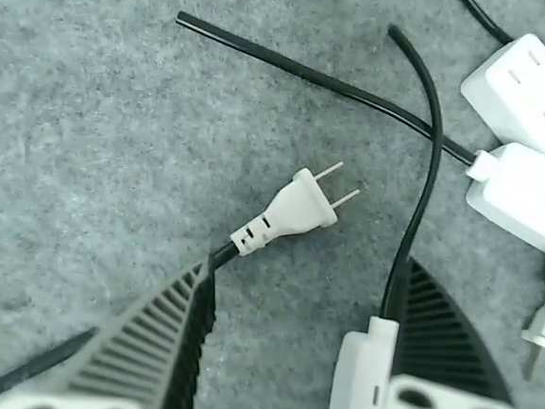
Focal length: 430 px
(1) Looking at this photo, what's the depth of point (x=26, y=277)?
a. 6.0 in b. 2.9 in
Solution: a. 6.0 in
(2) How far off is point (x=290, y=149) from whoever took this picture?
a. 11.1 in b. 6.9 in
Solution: b. 6.9 in
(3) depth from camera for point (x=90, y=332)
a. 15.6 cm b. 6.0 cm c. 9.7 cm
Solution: a. 15.6 cm
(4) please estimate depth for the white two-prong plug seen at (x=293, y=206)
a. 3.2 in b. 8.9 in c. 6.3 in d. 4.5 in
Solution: c. 6.3 in
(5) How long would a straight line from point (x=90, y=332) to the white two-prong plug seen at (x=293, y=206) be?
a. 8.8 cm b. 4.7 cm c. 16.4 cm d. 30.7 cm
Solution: a. 8.8 cm
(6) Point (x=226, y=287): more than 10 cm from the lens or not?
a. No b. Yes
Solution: b. Yes
